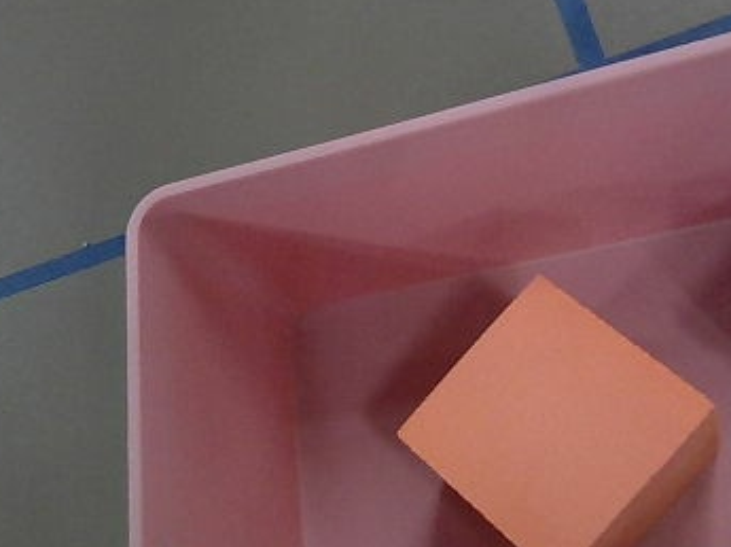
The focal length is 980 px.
Side to side, the width of the orange block near (568, 435) is about 7.6 centimeters.
The camera sees the orange block near (568, 435) at a depth of 27.0 centimeters.
